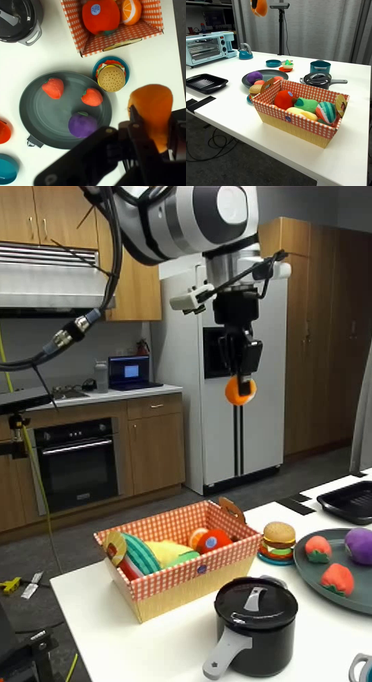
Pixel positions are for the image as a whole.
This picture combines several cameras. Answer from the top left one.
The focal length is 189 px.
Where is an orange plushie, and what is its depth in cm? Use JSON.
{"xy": [153, 101], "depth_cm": 14.9}
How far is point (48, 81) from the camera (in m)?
0.474
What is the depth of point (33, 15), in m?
0.373
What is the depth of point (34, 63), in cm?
49.6
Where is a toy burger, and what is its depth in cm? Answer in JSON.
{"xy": [111, 77], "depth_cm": 46.4}
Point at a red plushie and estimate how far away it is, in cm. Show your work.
Pixel: (101, 17)
Opposite edges: (82, 17), (120, 17)
Size in the image = 120 − 82 = 38 px
Physical size ≈ 7.9 cm
Depth = focal length × physical size ÷ size in the image = 189 × 7.9 ÷ 38 = 39.3 cm
